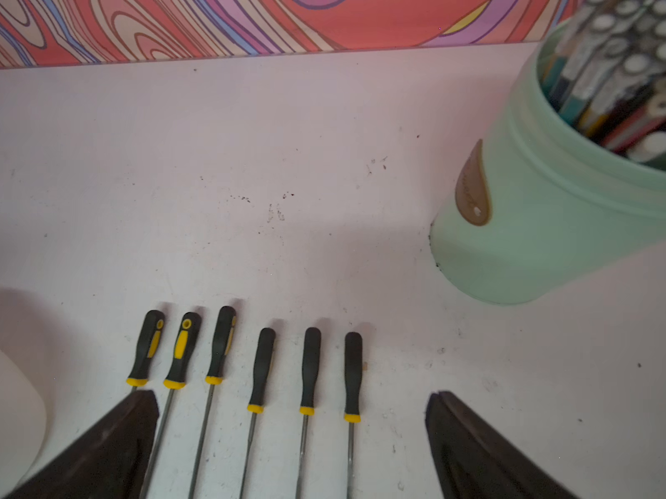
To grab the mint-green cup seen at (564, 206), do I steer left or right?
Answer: Aligning the TCP with the mint-green cup seen at (564, 206) requires a shift to the right.
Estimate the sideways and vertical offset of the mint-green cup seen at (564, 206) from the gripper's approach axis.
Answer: The alignment correction needed for the mint-green cup seen at (564, 206) in gripper coordinates is 0.124 metres right and 0.046 metres up.
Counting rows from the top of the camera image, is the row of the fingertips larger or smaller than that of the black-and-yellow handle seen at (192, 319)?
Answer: The row number is larger for the fingertips.
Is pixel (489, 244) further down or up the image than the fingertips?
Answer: Pixel (489, 244) is further up in the image.
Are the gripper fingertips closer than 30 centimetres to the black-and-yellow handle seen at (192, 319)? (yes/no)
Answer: Yes.
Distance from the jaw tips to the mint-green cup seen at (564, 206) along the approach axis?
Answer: To be level with the mint-green cup seen at (564, 206), the gripper must still advance 0.063 metres.
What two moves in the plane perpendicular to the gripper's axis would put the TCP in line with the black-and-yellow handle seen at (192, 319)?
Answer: The in-plane displacement from the gripper axis to the black-and-yellow handle seen at (192, 319) amounts to 0.099 metres left and 0.083 metres down.
